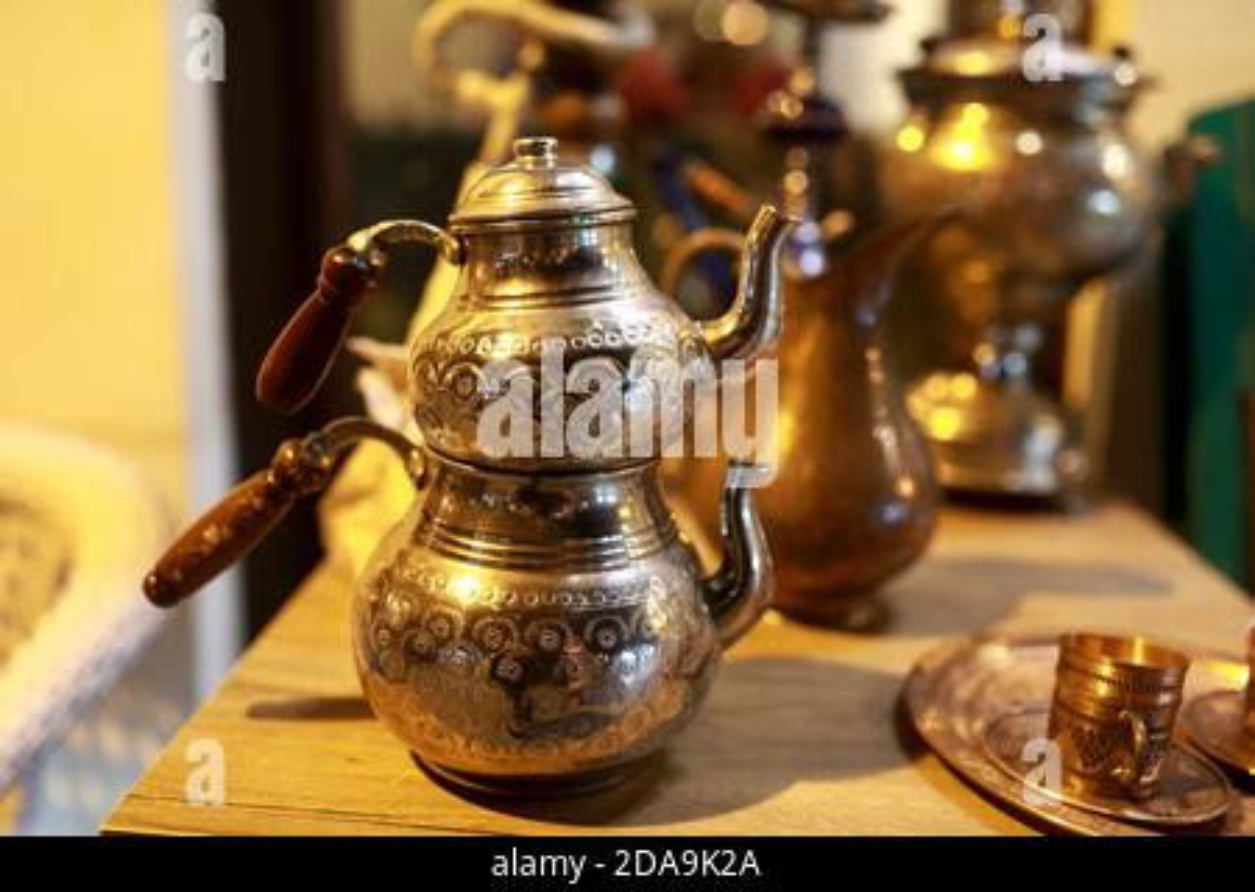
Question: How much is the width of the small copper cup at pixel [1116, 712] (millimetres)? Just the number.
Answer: 61

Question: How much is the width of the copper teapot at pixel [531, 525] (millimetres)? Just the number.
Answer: 321

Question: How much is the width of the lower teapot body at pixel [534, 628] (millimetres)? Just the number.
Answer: 174

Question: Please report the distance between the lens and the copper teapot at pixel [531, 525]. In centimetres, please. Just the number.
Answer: 88.3

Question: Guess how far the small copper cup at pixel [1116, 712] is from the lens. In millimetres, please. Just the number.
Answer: 886

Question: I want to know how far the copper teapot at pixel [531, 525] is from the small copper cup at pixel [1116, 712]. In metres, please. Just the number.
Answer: 0.304

